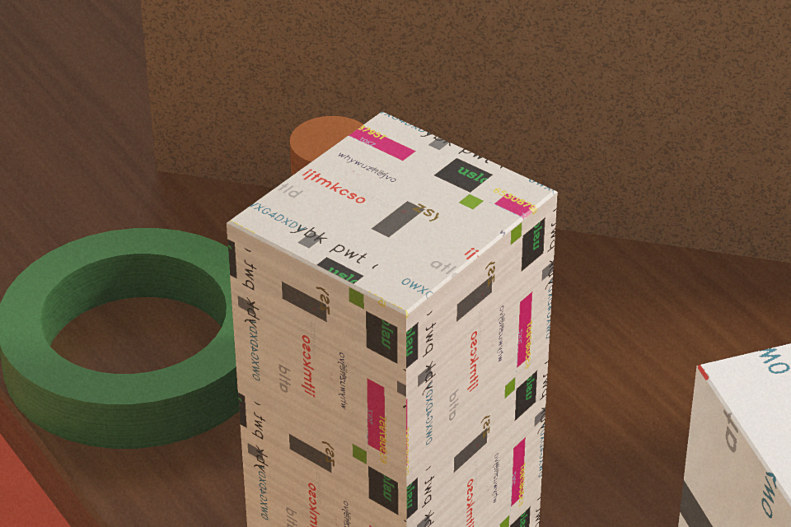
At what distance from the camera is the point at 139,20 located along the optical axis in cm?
108.3

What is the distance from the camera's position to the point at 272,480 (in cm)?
67.8

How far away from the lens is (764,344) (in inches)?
34.93

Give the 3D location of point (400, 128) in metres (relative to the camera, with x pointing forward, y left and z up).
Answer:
(0.657, -0.001, 0.042)

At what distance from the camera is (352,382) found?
622 mm

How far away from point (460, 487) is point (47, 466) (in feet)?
0.792

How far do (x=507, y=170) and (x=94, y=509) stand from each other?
0.260m

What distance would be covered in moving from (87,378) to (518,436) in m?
0.224

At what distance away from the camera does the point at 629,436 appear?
2.772ft

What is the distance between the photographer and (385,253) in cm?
60.9

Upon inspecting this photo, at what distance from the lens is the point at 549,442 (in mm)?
842

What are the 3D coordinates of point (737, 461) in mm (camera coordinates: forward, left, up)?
(599, -96, -56)

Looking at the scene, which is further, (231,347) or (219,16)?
(219,16)

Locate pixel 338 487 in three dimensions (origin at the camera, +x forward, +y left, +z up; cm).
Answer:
(65.5, 1.8, -6.9)

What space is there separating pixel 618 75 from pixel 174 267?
20.4 centimetres

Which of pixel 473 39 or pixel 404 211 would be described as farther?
pixel 473 39

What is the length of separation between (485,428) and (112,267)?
287 mm

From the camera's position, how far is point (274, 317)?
2.069 feet

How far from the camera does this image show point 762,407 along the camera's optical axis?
59.9cm

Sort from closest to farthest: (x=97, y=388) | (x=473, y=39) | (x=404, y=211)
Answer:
(x=404, y=211), (x=97, y=388), (x=473, y=39)

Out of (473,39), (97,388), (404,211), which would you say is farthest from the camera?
(473,39)

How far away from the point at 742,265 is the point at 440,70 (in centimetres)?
15.8
